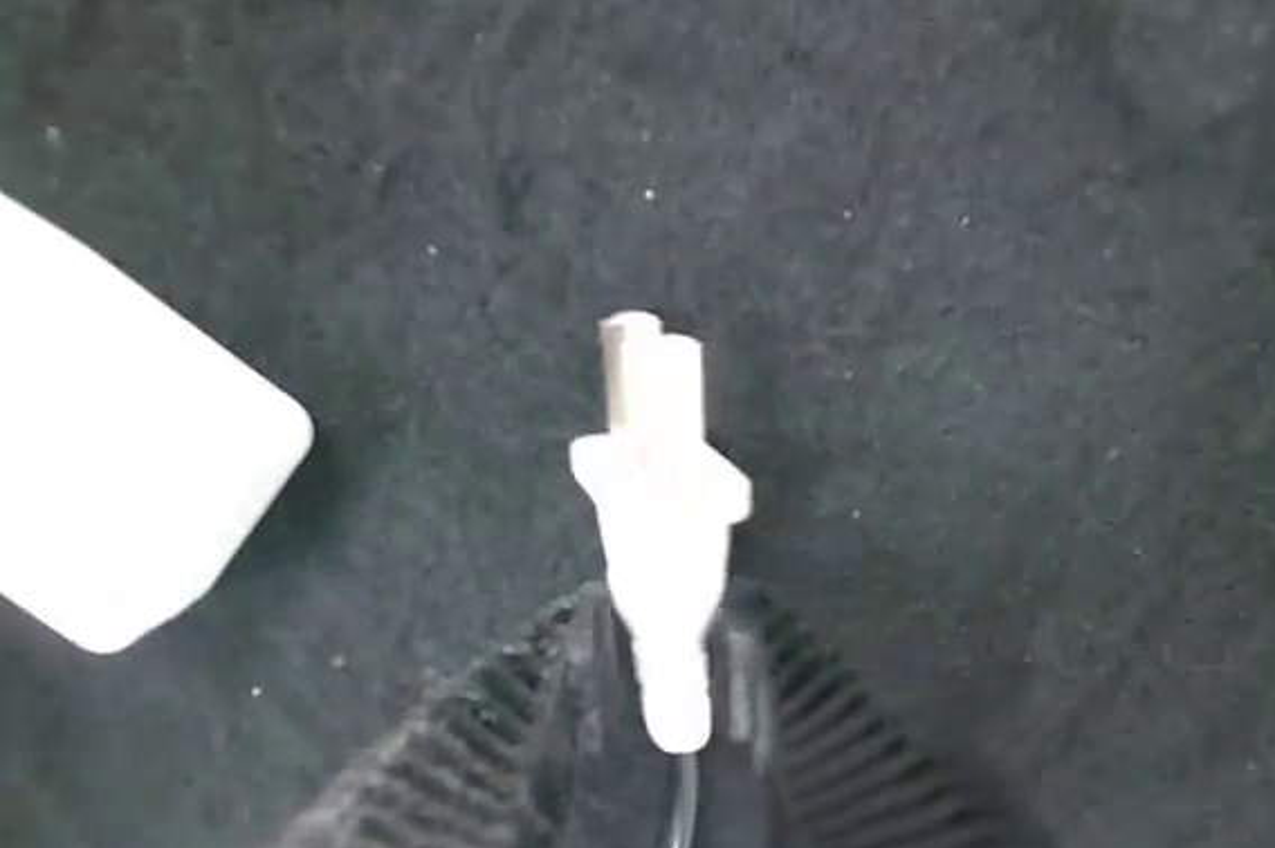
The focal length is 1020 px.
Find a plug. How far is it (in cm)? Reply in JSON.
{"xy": [658, 526], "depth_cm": 11.3}
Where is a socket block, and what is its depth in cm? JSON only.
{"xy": [113, 478], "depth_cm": 10.0}
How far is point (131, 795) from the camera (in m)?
0.134
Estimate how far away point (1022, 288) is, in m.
0.119
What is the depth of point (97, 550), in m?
0.101
